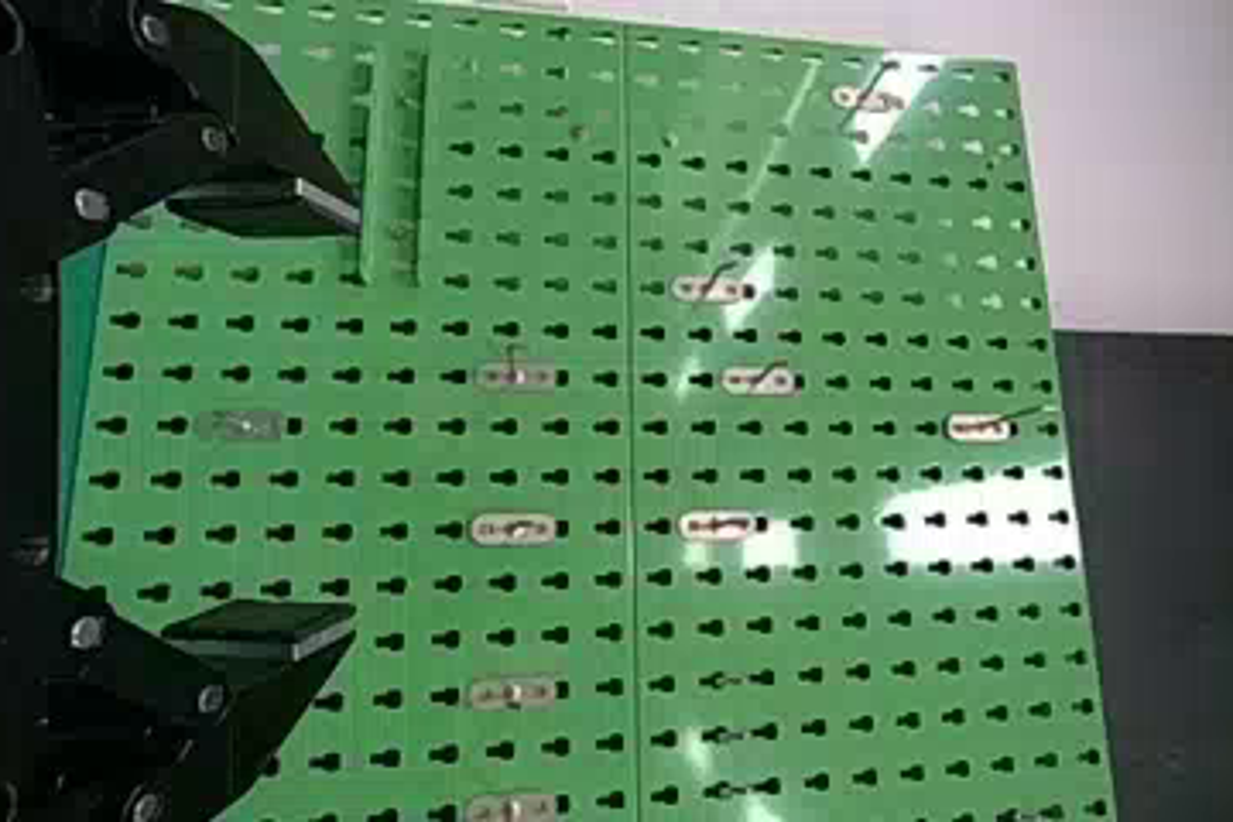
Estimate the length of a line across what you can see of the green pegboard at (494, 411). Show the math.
Physical size ≈ 110.2 cm
Endpoints: (87, 411), (1056, 411)
Size in the image = 1056 − 87 = 969 px
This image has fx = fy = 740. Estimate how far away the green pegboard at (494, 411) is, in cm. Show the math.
Depth = focal length × physical size ÷ size in the image = 740 × 110.2 ÷ 969 = 84.2 cm
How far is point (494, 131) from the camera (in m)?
0.87
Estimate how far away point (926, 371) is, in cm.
92.3
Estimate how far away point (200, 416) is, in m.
0.76
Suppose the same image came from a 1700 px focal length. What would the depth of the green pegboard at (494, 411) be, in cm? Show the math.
Depth = focal length × physical size ÷ size in the image = 1700 × 110.2 ÷ 969 = 193.3 cm
